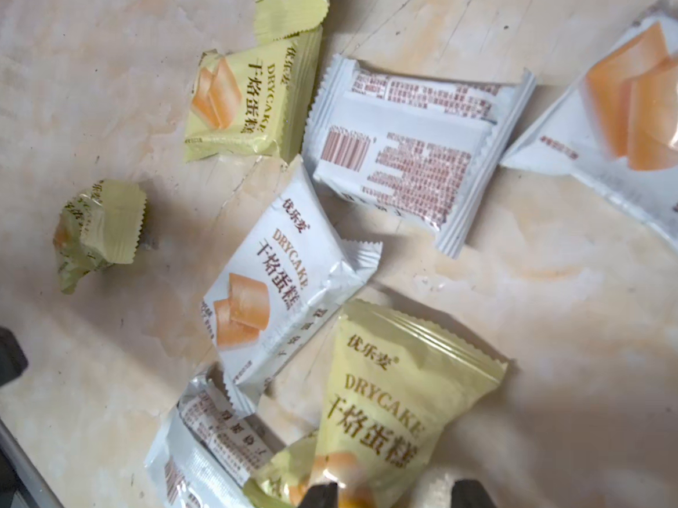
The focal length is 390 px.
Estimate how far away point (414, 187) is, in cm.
12.8
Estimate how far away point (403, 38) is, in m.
0.16
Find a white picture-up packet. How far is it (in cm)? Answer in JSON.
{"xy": [294, 272], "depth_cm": 14.5}
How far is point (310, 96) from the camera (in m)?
0.17
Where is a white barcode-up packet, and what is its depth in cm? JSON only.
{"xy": [406, 141], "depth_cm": 13.1}
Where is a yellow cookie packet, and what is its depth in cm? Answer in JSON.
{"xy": [252, 88], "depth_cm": 17.0}
